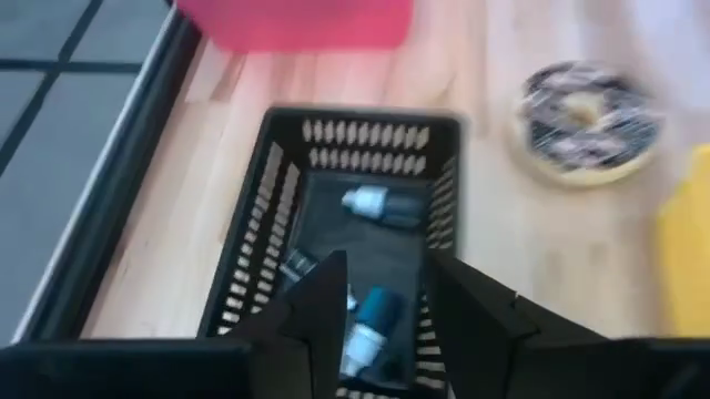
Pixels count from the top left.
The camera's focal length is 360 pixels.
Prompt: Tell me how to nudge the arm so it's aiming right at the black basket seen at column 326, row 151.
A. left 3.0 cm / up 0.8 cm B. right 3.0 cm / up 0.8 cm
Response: A

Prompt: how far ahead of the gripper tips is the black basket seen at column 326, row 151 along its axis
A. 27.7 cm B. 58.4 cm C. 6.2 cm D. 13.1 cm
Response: D

